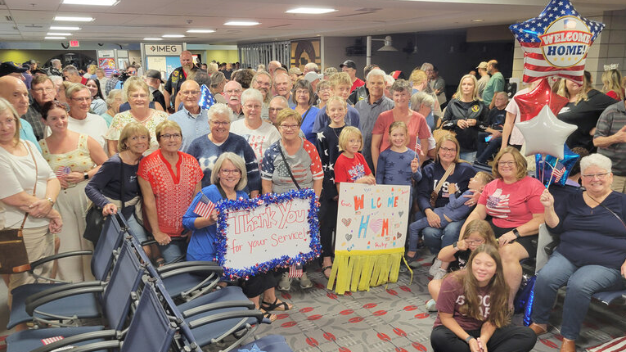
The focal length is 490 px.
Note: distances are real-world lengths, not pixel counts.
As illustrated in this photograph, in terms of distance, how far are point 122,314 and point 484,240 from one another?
7.53ft

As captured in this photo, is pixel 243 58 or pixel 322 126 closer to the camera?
pixel 322 126

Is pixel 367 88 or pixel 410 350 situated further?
pixel 367 88

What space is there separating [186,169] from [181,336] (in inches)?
69.3

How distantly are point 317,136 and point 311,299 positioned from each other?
1.43 m

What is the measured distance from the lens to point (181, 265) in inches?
122

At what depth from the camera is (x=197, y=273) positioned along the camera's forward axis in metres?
3.29

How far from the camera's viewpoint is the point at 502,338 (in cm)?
297

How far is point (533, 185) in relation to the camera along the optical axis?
12.4 feet

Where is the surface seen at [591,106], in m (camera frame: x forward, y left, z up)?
(5.20, -2.96, 0.74)

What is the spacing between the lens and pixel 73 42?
18.3 meters

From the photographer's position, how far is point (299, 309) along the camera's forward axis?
394 cm

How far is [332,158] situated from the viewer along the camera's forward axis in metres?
4.38

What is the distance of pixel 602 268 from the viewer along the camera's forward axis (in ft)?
10.9

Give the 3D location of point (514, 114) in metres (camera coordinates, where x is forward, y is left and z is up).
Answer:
(4.59, -1.89, 0.58)

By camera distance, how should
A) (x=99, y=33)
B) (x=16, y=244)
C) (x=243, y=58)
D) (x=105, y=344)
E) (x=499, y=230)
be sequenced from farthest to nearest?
(x=243, y=58) > (x=99, y=33) > (x=499, y=230) > (x=16, y=244) > (x=105, y=344)

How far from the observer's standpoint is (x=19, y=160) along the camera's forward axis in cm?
323

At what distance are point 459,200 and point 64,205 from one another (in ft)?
10.6

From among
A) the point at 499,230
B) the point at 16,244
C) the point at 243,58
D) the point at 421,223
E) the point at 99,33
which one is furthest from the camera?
the point at 243,58

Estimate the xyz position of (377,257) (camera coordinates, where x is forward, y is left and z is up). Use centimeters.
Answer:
(421, -56, -70)

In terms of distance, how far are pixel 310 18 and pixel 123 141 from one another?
6504 mm

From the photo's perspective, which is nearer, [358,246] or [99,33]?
[358,246]

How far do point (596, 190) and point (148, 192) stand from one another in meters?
3.15
